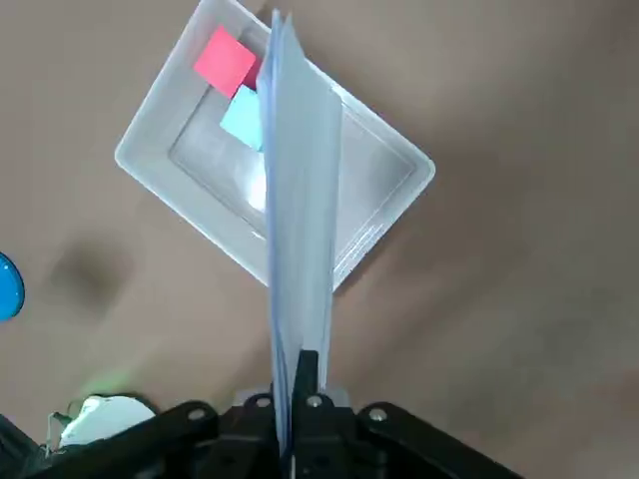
Operator: If I'm looking through this camera, how far away is point 387,398? (in centimetres) Return JSON.
Robot: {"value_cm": 60.5}
Operator: Figure out whether point 573,49 or point 549,400 is nearer the camera. Return JSON.
Robot: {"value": "point 573,49"}
Operator: Depth of point 75,310 from the viewer? (in centimetres) Return JSON.
Robot: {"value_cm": 67.1}
Operator: Estimate the camera's range to point 571,57. (in centimetres) Return JSON.
Robot: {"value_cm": 46.5}
Operator: Please report the distance between the lens and point 25,117. (in centimetres) Return JSON.
Robot: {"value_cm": 60.6}
Operator: Straight-line distance, point 387,398 to point 571,57? (in centimetres) Return JSON.
Robot: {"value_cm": 52.8}
Operator: I need the actual distance from point 549,400 to point 573,49, not the on-screen one. (in centimetres) Return JSON.
Robot: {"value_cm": 47.6}
Operator: Let me know the depth of point 500,449. (in centimetres) Return JSON.
Robot: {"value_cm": 59.2}
